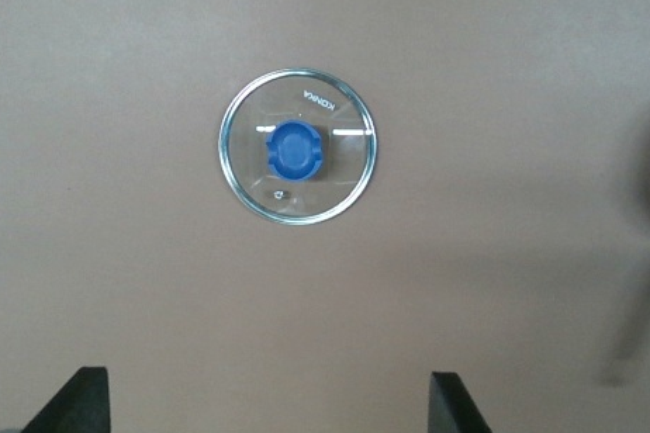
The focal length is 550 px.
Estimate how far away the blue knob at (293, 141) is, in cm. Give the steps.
Real span ≈ 6.1 cm
Opposite edges: (291, 120), (298, 180)
Apparent span = √((298 − 291)² + (180 − 120)²) = 60 px
Distance from the camera = focal length × real span ÷ apparent span = 550 × 6.1 ÷ 60 = 55.9 cm
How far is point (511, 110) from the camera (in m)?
0.59
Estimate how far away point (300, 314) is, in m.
0.64
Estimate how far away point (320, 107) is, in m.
0.60
